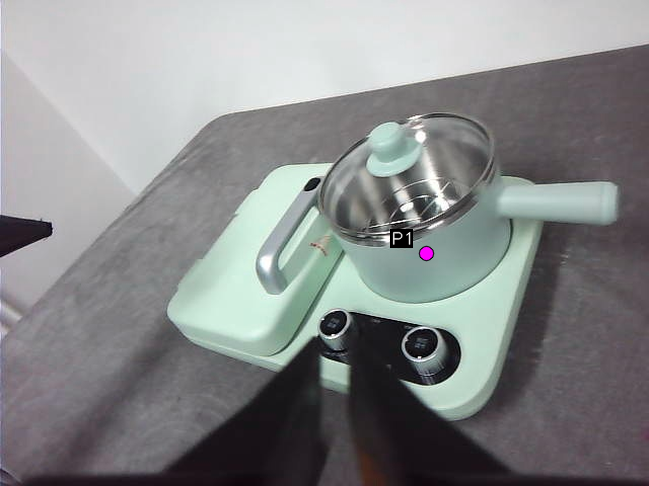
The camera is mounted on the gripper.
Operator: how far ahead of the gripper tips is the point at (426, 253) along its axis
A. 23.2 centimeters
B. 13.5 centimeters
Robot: A
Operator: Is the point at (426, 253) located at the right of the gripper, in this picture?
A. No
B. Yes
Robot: B
